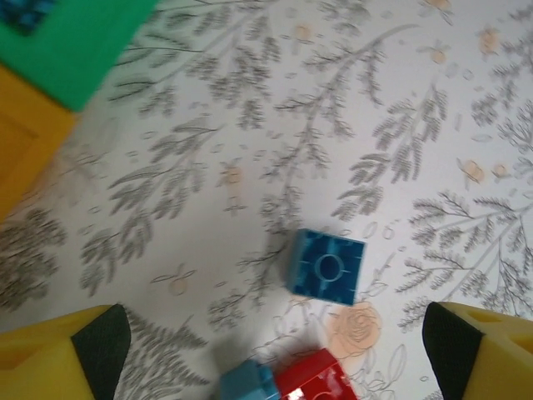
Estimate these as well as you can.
Would cropping away the left half of the photo leave the lime green lego at (65,57) in it?
no

If the image centre were the origin and the x-axis pointed left, would the lime green lego at (65,57)'s x value be negative or positive?
positive

If the image is read out row by row starting from the top, is the lime green lego at (65,57) reached before the square blue brick at (326,260)?
yes

